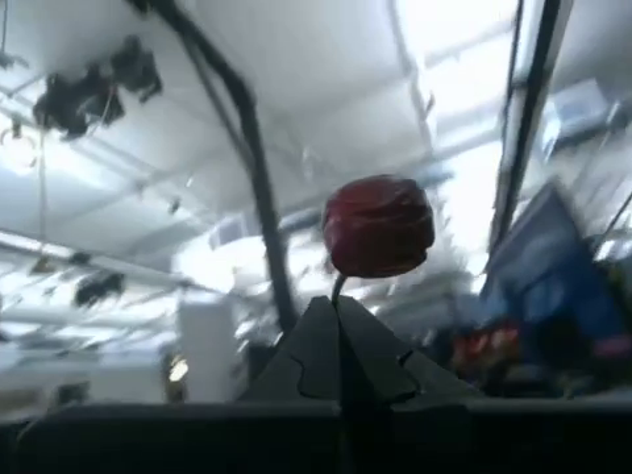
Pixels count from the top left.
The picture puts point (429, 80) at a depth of 276 centimetres.
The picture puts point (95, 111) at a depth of 236 centimetres.
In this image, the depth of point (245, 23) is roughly 214 centimetres.
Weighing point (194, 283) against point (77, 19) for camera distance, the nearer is point (77, 19).
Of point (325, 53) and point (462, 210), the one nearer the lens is point (325, 53).
